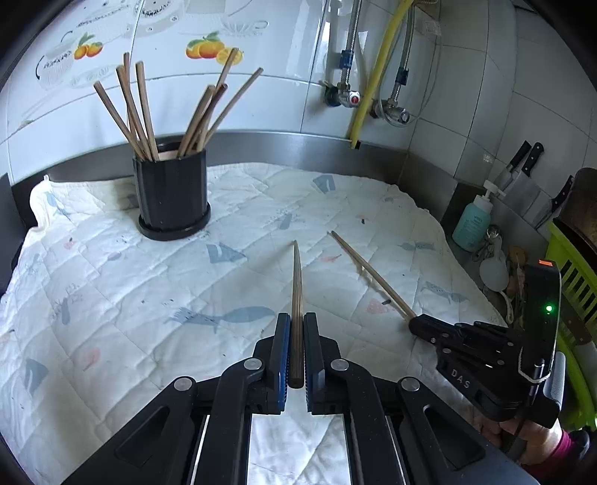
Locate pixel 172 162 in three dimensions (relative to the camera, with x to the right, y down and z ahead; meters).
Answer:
(-0.144, -0.110, 0.217)

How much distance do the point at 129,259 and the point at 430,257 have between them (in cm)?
44.3

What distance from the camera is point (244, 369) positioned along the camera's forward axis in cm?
7.6

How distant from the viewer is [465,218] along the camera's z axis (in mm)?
397

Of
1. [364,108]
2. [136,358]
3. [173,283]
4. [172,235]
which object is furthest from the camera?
[364,108]

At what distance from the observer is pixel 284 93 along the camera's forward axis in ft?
1.123

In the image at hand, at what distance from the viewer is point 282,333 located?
0.102 meters

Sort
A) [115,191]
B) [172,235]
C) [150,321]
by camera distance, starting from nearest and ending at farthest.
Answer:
[150,321], [172,235], [115,191]

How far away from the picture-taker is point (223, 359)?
0.170m

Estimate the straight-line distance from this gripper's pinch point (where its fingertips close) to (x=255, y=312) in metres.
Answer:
0.094

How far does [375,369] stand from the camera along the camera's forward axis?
181 mm

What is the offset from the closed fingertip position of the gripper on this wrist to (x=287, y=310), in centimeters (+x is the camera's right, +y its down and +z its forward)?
(-1.1, 1.6, 9.1)

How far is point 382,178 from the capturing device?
52.9 cm

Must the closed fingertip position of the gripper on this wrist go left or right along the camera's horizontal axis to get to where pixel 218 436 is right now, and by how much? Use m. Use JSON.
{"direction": "left", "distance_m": 0.021}

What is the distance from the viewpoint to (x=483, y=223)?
14.39 inches

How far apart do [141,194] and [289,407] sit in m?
0.287

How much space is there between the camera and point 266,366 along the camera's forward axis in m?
0.083

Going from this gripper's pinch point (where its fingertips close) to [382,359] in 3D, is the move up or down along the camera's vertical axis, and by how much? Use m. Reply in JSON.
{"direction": "down", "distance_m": 0.059}

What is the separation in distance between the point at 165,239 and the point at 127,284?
0.086m

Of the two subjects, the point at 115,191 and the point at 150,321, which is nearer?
the point at 150,321

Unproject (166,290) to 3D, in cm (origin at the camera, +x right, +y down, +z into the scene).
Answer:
(-13.9, 3.2, 21.0)

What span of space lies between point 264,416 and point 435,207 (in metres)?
0.548

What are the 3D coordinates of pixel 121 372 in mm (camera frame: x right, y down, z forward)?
(-150, 96, 132)

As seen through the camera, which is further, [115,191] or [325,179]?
[325,179]

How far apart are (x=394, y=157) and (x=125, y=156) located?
587 mm

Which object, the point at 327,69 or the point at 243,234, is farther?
the point at 327,69

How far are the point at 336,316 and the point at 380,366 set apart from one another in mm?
67
